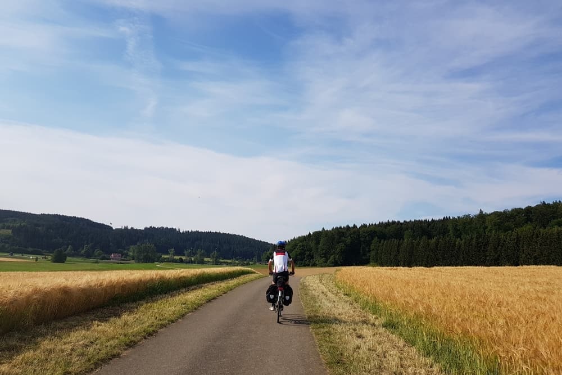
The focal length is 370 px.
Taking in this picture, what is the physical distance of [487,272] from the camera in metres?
44.5

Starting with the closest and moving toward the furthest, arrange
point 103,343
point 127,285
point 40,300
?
point 103,343, point 40,300, point 127,285

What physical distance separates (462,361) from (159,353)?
21.1 ft

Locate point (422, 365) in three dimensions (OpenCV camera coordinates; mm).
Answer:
(2818, 3552, 7461)

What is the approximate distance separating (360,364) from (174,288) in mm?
18579

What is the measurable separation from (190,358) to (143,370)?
103 centimetres

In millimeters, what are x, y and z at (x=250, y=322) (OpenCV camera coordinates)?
(-1016, 4475, 12414)

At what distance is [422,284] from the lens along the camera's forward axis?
19984 millimetres

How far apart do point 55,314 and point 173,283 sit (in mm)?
12347

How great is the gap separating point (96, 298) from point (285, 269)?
301 inches

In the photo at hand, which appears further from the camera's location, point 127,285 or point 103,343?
point 127,285

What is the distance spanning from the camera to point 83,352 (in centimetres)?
802

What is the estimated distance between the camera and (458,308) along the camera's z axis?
11.1 m

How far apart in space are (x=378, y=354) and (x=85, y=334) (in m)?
7.38

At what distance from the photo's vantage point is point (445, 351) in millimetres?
8320

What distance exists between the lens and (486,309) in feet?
35.7

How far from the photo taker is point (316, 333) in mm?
10555

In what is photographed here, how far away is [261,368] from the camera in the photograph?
284 inches

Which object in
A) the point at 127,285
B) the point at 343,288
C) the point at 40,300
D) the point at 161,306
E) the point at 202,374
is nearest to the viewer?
the point at 202,374

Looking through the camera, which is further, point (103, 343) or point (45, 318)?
point (45, 318)

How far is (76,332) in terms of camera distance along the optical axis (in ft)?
32.5

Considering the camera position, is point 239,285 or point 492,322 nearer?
point 492,322

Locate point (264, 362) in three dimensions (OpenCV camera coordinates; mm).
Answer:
(-339, 3576, 7656)
